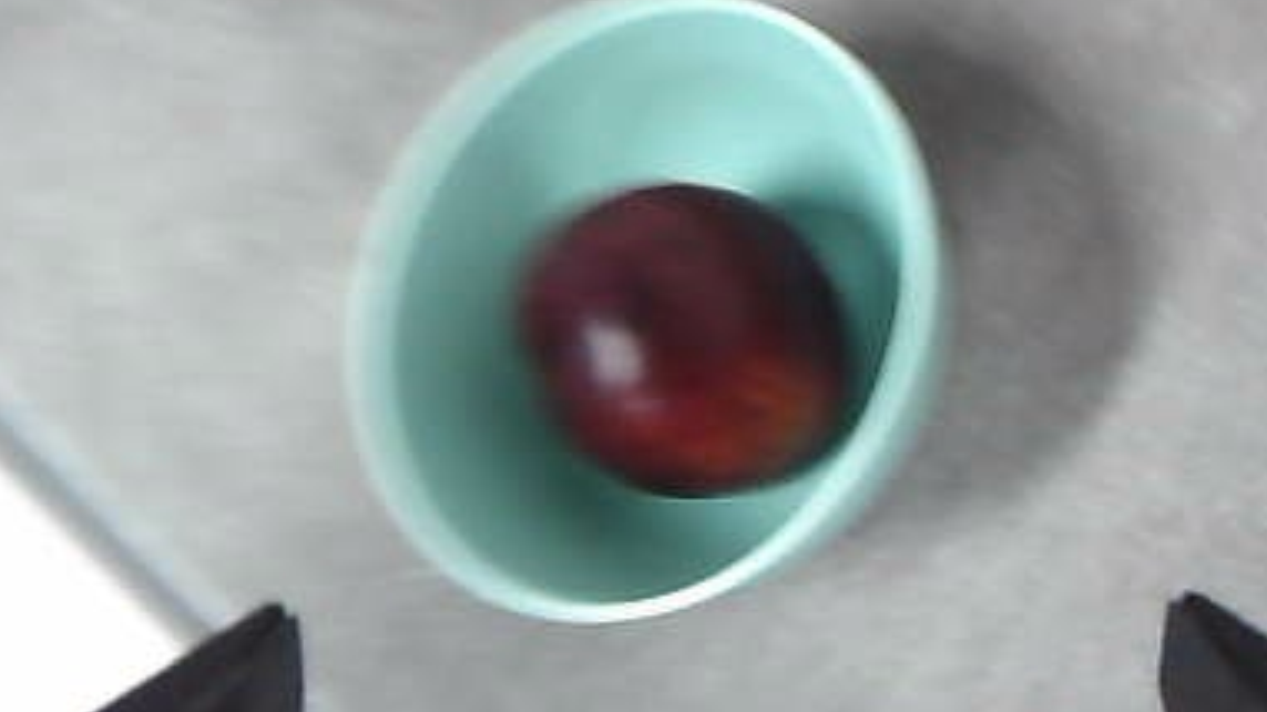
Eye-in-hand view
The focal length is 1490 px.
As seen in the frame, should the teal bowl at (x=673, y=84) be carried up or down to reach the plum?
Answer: down
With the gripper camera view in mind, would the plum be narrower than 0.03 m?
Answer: no
